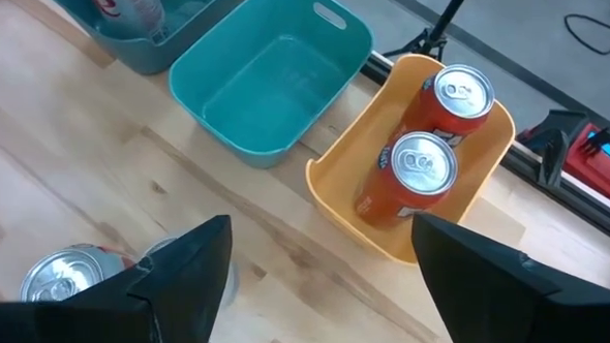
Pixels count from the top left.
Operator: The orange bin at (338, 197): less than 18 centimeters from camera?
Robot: No
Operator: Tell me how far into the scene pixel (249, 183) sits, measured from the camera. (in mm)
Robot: 383 millimeters
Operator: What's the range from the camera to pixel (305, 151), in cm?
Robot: 40.2 centimeters
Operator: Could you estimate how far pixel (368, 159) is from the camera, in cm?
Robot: 40.4 centimeters
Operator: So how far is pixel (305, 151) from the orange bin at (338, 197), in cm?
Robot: 6.8 centimeters
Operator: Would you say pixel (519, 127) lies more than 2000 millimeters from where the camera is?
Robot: No
